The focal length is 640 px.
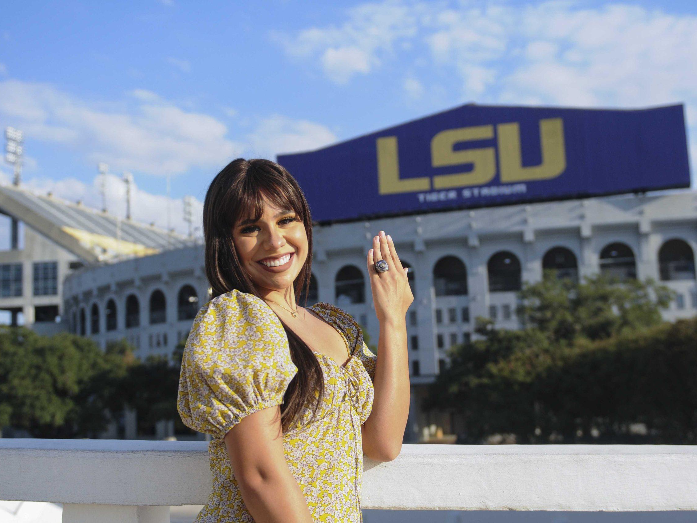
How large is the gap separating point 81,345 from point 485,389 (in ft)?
70.7

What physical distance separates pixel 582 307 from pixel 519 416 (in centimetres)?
714

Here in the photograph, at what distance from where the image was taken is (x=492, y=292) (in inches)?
1408

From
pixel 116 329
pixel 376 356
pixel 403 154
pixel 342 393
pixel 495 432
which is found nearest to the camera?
pixel 342 393

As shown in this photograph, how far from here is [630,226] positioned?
33735mm

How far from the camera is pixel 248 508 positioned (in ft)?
4.95

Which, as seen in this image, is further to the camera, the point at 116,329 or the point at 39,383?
the point at 116,329

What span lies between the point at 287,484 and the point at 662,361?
22.2m

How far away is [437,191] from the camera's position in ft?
116

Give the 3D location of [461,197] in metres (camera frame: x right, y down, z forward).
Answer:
(6.12, -3.47, 34.98)

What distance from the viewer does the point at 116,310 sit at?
46866mm

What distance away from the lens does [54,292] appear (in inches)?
2265

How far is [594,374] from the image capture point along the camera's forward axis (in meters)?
23.3

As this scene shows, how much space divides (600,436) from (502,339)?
5502 mm

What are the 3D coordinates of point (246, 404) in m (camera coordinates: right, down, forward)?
(-0.24, 0.33, 1.49)

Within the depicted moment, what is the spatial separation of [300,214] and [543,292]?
95.0 ft

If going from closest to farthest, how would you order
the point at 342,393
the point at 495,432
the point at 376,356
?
the point at 342,393 → the point at 376,356 → the point at 495,432

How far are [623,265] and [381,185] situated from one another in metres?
13.7

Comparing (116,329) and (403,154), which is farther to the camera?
(116,329)

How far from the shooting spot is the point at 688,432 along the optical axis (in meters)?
21.0

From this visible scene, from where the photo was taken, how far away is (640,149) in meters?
32.6

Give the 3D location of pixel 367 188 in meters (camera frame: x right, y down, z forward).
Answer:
(1.05, -4.08, 36.12)
